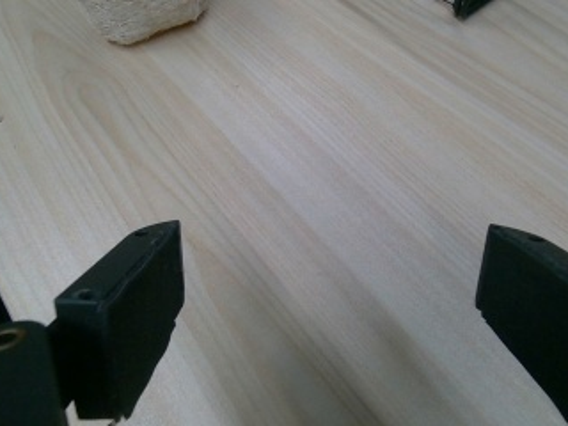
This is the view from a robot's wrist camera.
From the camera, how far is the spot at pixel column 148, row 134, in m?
Around 0.176 meters.
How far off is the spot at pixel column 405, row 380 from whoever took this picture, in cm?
Around 12.8 centimeters.
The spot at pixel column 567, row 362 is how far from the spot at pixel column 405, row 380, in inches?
Around 2.7 inches.
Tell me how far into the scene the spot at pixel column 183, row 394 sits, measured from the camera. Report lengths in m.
Around 0.130 meters.
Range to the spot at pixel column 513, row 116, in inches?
Around 6.7 inches.
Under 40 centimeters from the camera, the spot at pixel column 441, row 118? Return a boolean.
True
